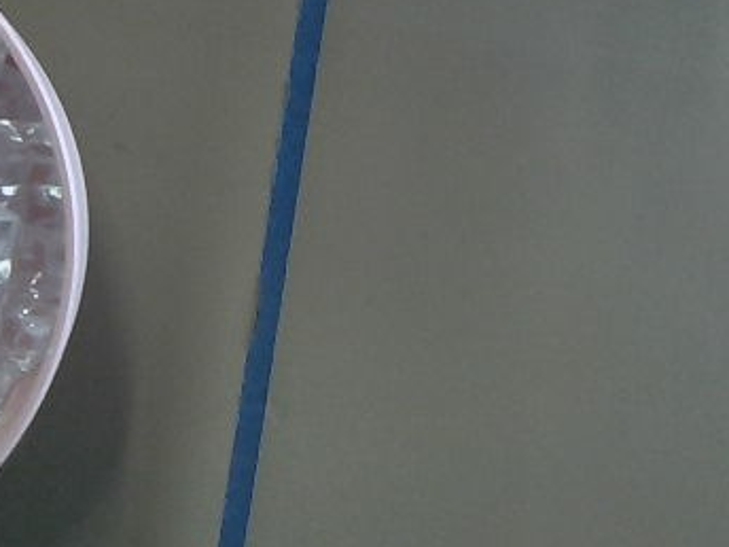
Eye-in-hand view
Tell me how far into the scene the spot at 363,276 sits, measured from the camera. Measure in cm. 36.7 centimeters
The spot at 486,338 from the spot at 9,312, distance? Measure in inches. 6.6 inches
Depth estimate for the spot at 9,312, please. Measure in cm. 31.3 centimeters
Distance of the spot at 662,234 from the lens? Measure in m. 0.364 meters
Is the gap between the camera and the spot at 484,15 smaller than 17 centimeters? No
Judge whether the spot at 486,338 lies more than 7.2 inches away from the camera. Yes
